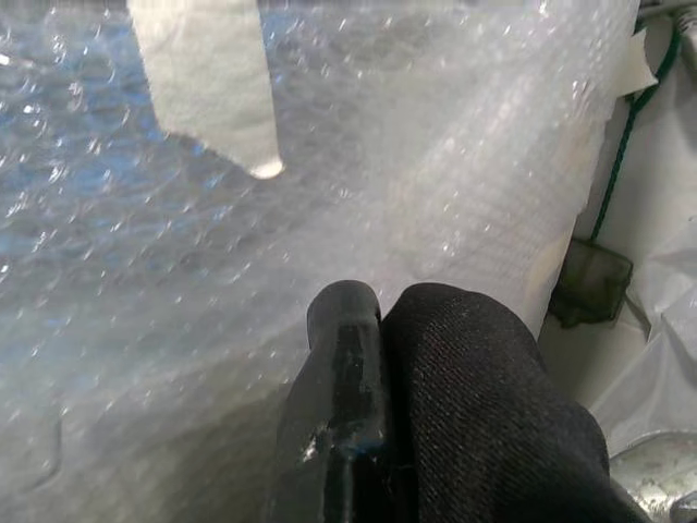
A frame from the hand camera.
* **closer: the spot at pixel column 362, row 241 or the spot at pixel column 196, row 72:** the spot at pixel column 196, row 72
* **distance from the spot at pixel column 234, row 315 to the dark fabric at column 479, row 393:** 3.6 in
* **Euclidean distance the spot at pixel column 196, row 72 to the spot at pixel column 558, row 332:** 19.3 in
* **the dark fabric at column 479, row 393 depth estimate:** 2.5 in
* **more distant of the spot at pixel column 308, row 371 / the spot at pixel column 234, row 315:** the spot at pixel column 234, row 315
